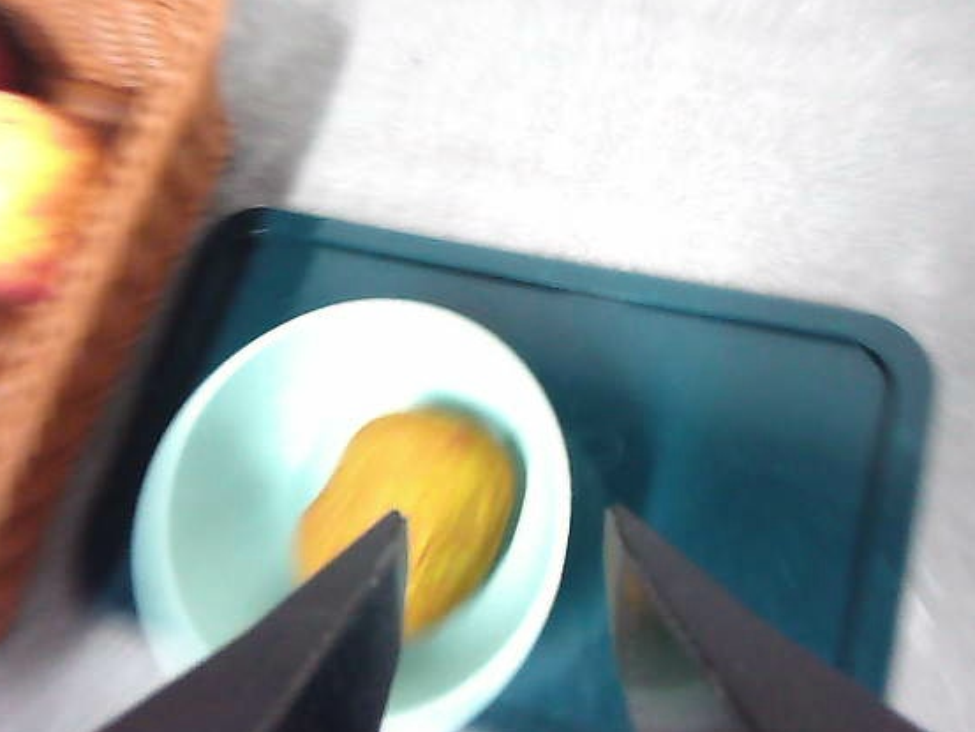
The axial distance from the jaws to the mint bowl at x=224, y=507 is 4.3 inches.
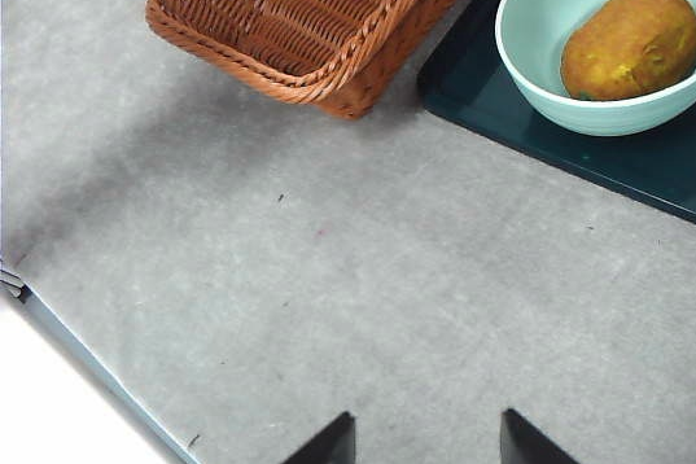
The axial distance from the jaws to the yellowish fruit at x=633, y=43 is 8.1 inches.
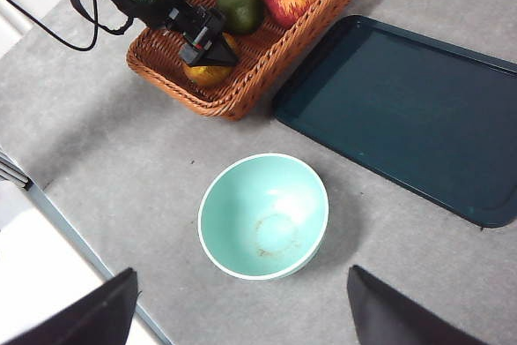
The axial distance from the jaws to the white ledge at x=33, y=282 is 11.4 inches.
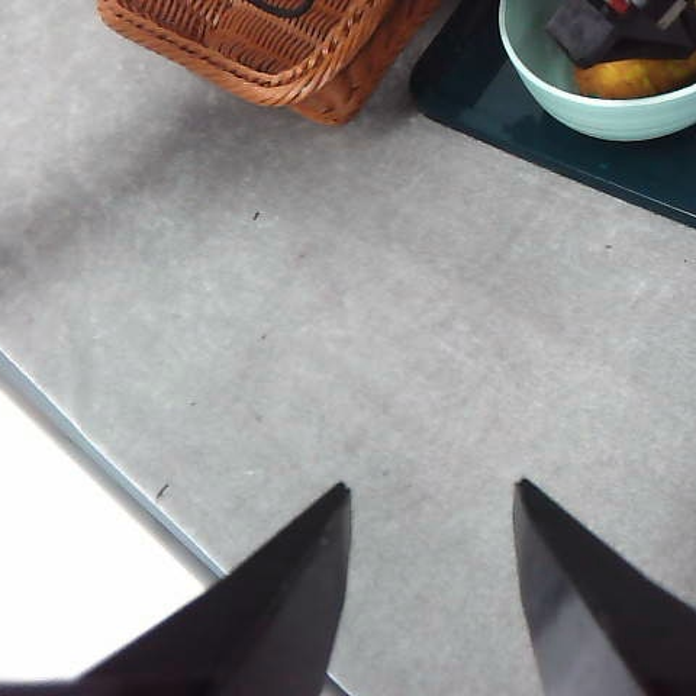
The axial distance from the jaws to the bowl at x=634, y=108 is 6.8 inches.
